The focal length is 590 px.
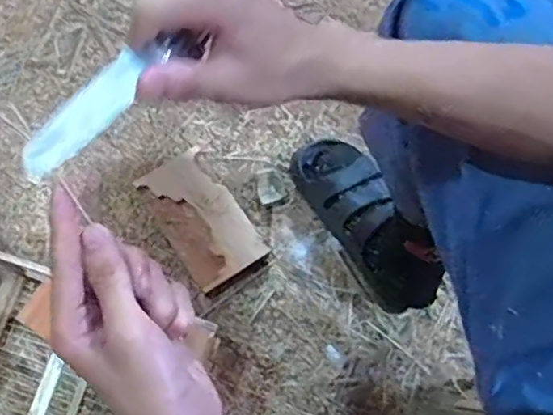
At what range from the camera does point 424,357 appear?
836mm

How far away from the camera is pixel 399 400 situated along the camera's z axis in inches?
32.07

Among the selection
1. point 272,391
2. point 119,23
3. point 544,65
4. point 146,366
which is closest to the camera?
point 146,366

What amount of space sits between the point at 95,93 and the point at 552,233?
1.092 feet

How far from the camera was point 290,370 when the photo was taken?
0.831m

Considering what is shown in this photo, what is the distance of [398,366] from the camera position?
2.719 ft

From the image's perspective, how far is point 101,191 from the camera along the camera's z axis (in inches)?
34.86

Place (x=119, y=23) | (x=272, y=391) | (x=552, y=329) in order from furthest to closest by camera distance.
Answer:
(x=119, y=23) → (x=272, y=391) → (x=552, y=329)

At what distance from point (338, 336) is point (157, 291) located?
1.834 feet

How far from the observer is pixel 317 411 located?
81.5cm

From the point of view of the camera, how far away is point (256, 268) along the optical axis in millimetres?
857

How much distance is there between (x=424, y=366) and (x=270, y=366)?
208 millimetres

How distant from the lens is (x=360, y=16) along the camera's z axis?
98.1cm

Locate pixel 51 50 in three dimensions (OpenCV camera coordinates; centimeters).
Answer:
(-36.7, -25.6, 92.9)

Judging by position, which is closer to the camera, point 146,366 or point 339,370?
point 146,366

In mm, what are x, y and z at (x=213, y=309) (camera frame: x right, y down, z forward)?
(-91, 147, 843)

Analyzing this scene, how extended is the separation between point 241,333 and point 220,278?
0.085 m

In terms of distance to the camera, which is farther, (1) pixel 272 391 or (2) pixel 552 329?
(1) pixel 272 391

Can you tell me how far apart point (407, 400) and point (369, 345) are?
0.086m

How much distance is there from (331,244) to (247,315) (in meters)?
0.160

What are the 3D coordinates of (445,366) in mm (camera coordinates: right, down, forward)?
(226, 215, 833)

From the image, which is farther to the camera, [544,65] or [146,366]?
[544,65]

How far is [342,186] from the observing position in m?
0.825
